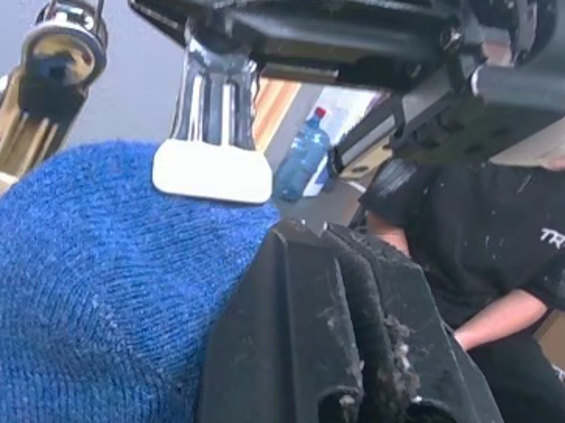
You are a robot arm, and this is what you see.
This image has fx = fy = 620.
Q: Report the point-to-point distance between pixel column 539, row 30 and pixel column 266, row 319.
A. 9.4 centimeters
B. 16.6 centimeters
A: A.
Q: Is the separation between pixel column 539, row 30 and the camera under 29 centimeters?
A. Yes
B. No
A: A.
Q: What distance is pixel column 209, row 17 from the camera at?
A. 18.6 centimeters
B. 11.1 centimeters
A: B.
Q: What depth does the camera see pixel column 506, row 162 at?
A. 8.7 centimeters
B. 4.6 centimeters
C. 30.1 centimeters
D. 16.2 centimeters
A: D.
